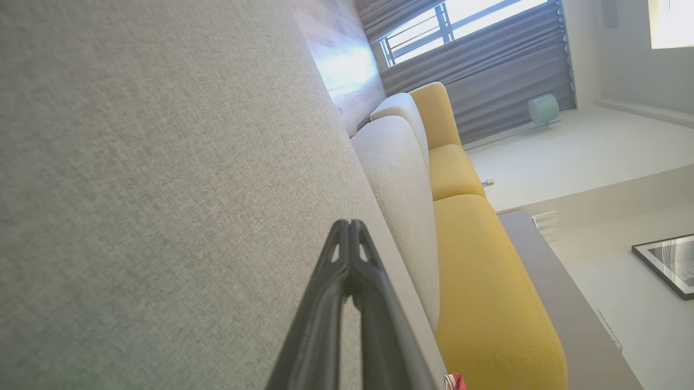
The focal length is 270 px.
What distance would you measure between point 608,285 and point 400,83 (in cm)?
298.9

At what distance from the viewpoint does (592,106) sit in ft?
9.52

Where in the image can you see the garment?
(455, 382)

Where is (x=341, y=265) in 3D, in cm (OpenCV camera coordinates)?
(-0.1, 1.8, 7.8)

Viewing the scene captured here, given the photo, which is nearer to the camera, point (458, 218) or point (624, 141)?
point (458, 218)

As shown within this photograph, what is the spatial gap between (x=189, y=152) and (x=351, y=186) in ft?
0.69

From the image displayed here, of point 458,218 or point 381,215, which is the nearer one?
point 381,215

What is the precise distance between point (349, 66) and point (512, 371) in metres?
2.13

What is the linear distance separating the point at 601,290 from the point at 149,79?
1938 mm

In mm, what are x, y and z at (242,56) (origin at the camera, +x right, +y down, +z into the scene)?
(-81, -116, 201)

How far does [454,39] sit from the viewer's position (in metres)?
3.14

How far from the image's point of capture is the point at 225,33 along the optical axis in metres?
0.19

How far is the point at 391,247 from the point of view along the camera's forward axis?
1.385ft

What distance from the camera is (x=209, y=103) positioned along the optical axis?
0.522ft

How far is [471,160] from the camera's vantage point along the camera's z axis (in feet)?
9.71

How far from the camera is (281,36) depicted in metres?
0.28

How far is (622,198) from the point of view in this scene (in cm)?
161.9

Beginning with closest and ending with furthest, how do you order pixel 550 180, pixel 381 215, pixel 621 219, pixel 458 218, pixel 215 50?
pixel 215 50
pixel 381 215
pixel 458 218
pixel 621 219
pixel 550 180
